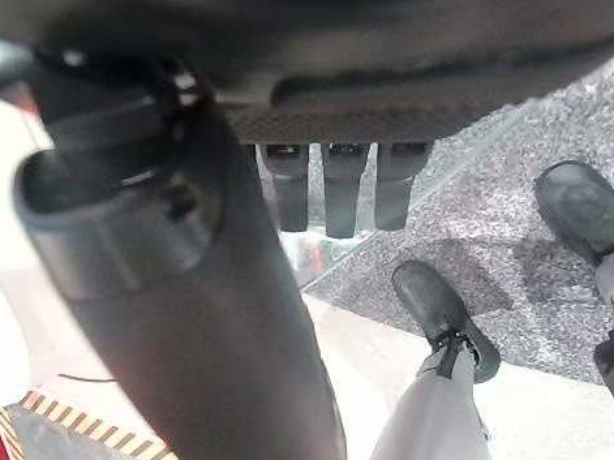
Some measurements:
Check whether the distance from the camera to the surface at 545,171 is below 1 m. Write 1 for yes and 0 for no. 1
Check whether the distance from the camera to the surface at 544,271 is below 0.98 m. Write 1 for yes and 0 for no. 1
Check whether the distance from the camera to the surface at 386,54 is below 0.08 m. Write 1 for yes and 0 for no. 1
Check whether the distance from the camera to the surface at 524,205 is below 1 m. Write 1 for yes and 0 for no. 1
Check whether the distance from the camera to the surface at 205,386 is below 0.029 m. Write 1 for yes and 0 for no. 0
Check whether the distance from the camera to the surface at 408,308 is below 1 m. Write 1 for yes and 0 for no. 1
